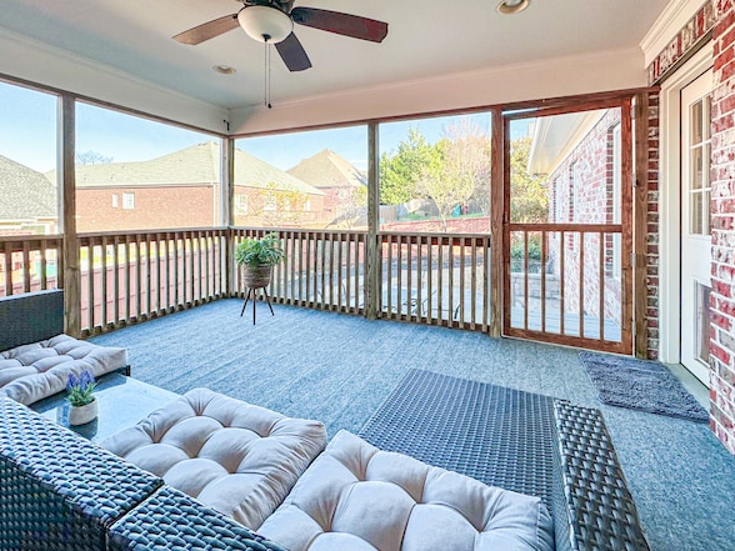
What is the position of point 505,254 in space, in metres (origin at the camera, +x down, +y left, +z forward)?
(-0.21, -1.35, 3.98)

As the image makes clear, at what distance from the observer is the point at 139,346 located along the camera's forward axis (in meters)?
3.55

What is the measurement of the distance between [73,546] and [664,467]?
2.26 metres

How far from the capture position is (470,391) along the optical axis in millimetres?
2637

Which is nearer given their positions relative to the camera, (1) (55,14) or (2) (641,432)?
(2) (641,432)

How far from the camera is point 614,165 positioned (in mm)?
3536

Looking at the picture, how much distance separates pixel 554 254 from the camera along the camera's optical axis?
12.4 feet

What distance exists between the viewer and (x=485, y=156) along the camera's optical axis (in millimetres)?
3986

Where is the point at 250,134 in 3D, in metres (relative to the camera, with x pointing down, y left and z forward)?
(-1.83, 1.51, 5.27)

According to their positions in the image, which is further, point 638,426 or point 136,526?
point 638,426

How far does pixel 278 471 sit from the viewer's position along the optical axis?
1245 mm

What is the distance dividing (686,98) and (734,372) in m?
2.13

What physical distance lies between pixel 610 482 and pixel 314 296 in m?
4.38

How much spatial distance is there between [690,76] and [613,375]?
2.17m

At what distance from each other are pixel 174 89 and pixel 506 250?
13.0 feet

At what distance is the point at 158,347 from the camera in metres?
3.53

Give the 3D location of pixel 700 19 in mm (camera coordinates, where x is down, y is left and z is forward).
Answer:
(-1527, -1984, 2436)

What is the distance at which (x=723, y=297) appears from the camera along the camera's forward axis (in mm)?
2090

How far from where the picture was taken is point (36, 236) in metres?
3.49

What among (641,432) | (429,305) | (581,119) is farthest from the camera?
(429,305)

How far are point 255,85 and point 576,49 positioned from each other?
310cm

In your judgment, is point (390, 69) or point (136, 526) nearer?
point (136, 526)

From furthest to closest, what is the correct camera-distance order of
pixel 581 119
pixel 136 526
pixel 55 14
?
pixel 581 119 → pixel 55 14 → pixel 136 526
